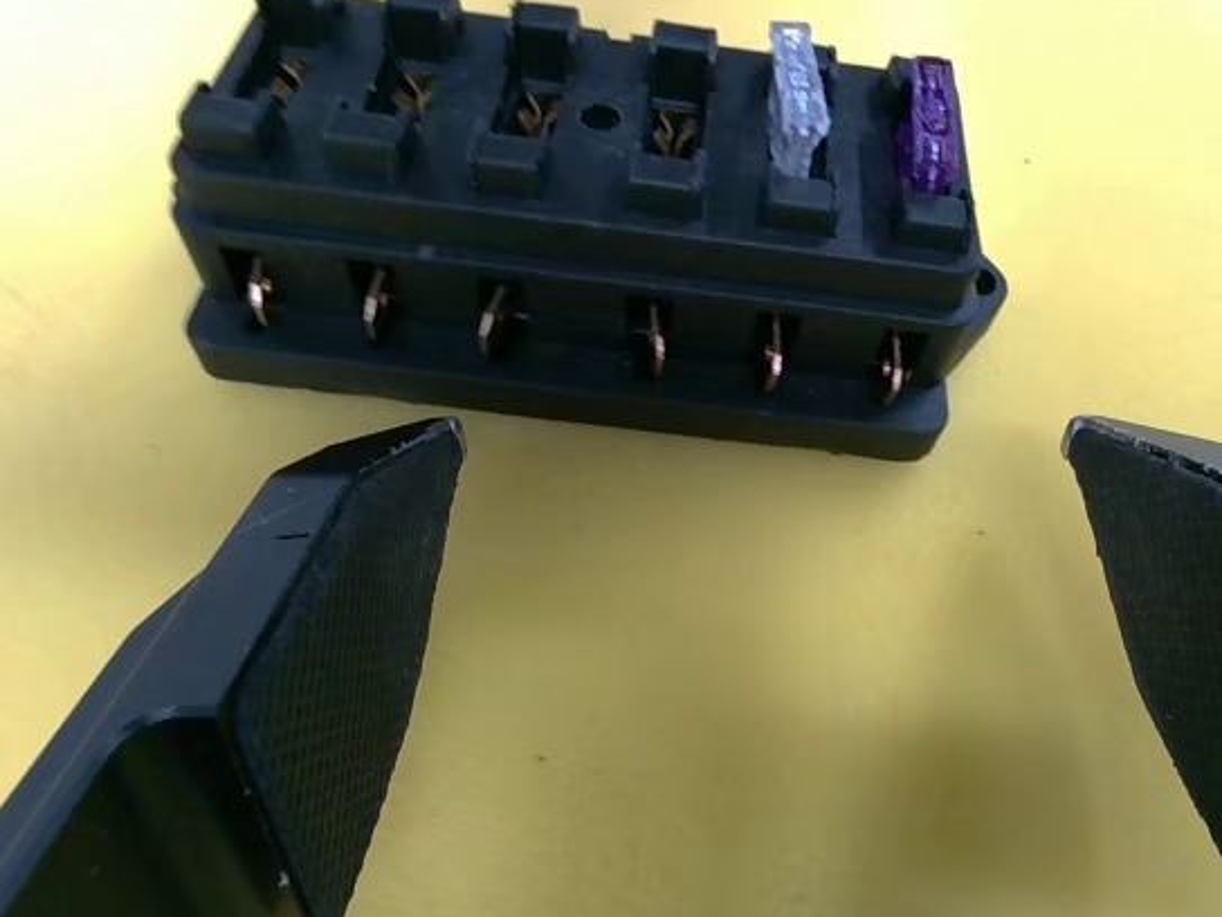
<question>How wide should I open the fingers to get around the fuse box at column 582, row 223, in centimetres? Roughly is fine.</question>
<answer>About 5 cm across.</answer>
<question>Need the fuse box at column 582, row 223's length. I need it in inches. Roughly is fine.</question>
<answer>I'd put the fuse box at column 582, row 223 at 3 in.</answer>
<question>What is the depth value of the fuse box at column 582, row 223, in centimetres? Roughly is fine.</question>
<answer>The camera is 9 cm from the fuse box at column 582, row 223.</answer>
